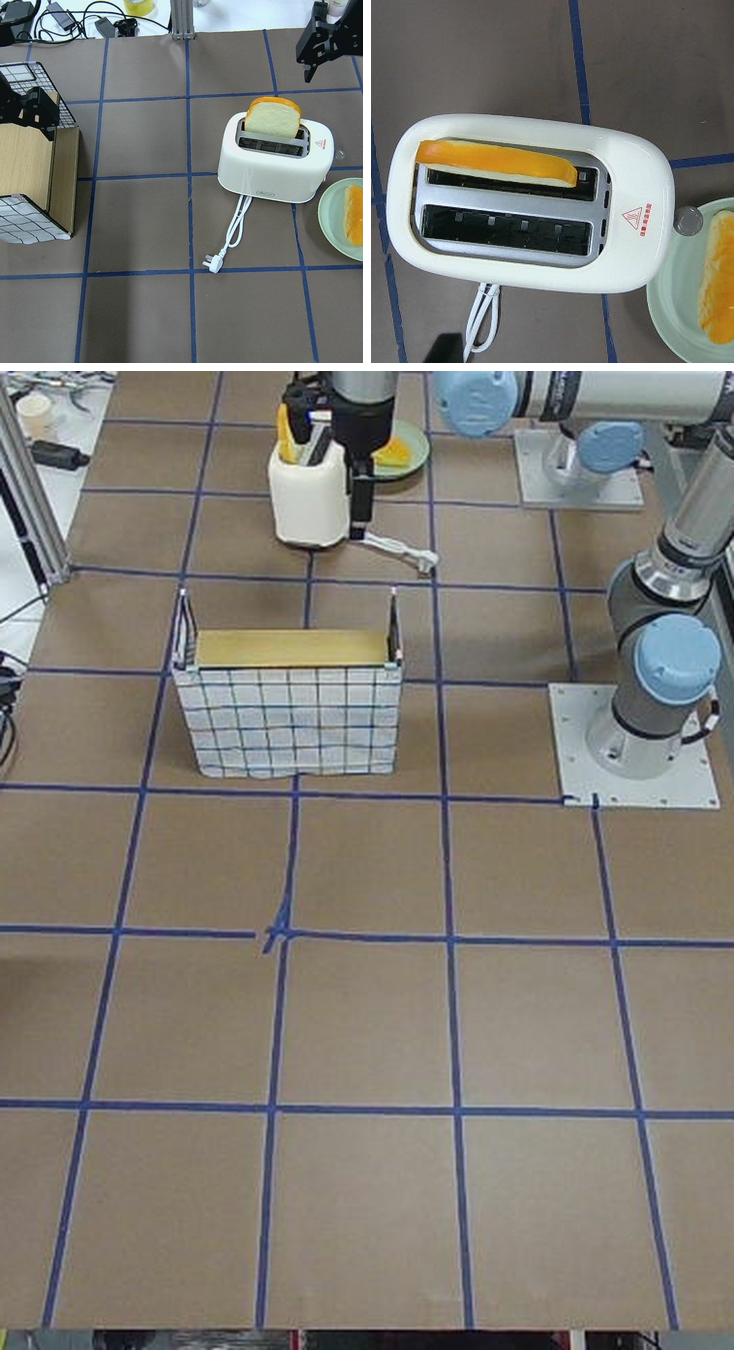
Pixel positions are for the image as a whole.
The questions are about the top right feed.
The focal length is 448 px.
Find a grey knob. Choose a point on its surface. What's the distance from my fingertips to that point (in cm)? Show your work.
Where the fingertips would meet: at (597, 342), depth ≈ 16.0 cm
Grey knob: at (688, 222), depth ≈ 35.8 cm
Ahead = object depth - fingertip depth = 35.8 - 16.0 = 19.8 cm
Right of the fingertips ≈ 8.6 cm
Down from the fingertips ≈ -2.2 cm
Distance = √(ahead² + right² + down²) = √(19.8² + 8.6² + (-2.2)²) = 21.7 cm
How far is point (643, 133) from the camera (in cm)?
49.6
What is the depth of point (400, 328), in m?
0.53
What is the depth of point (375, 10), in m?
0.49
